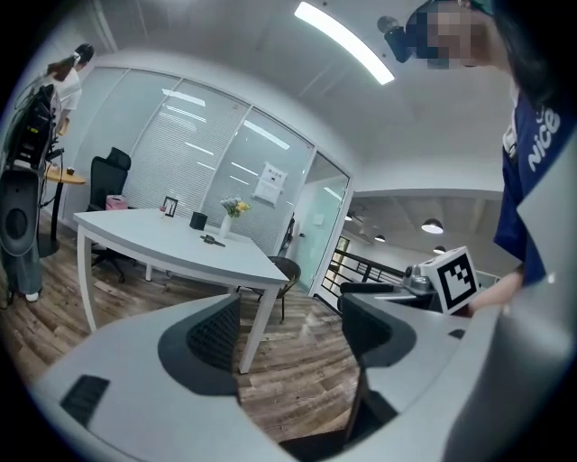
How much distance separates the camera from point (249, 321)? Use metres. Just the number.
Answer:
1.19
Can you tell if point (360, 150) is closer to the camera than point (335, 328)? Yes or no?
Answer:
No.
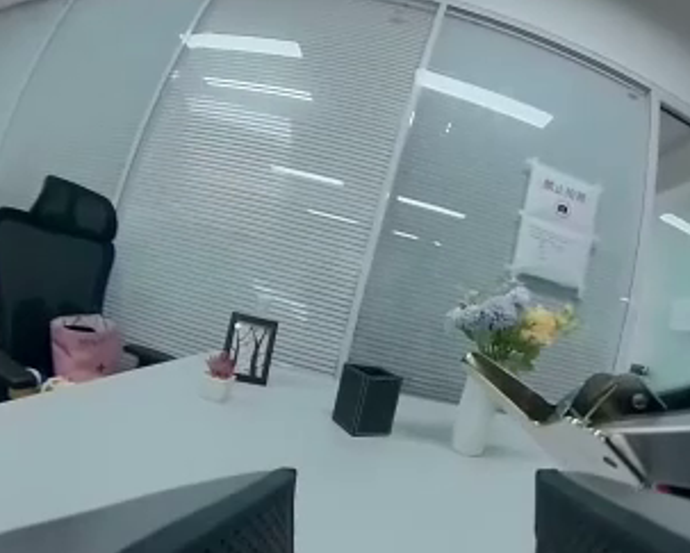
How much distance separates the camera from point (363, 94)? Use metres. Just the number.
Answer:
1.32
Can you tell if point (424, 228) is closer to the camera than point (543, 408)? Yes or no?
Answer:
No.
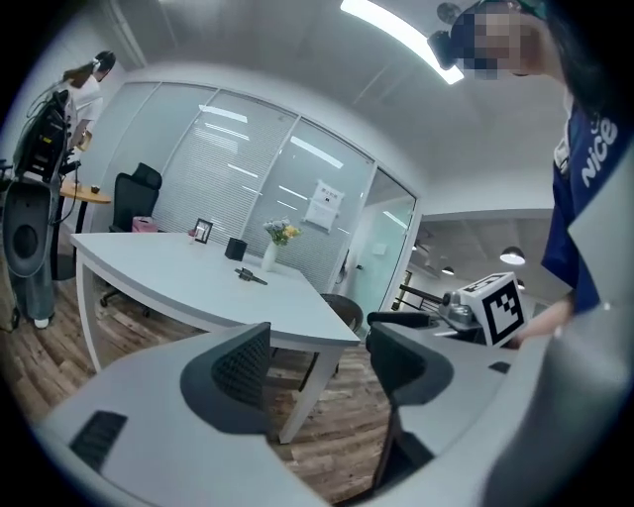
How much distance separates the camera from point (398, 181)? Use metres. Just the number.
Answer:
1.88
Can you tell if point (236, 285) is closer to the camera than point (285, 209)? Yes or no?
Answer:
Yes.
